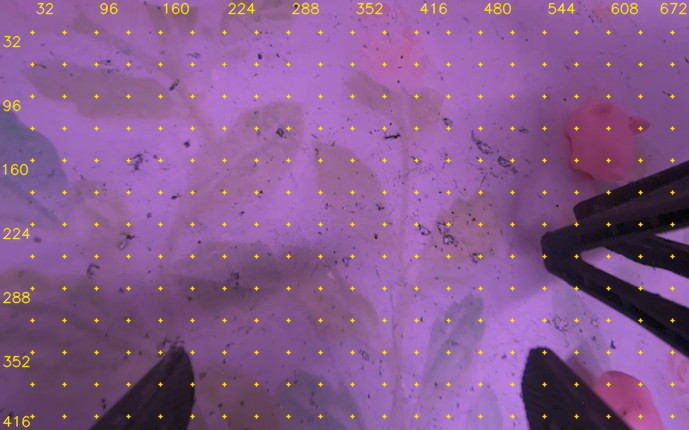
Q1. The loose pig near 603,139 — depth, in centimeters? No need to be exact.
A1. 21 cm

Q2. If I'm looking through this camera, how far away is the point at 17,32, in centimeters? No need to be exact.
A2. 14 cm

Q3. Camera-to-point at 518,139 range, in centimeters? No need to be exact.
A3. 21 cm

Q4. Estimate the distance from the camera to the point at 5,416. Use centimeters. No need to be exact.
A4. 12 cm

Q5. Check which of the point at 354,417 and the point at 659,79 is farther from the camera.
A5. the point at 659,79

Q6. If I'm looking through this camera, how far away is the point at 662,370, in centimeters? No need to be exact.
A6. 21 cm

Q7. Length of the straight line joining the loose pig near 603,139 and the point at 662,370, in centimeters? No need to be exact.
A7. 11 cm

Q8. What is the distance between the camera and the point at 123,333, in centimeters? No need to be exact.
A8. 13 cm

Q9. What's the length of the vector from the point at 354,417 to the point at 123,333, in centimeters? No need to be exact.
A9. 8 cm

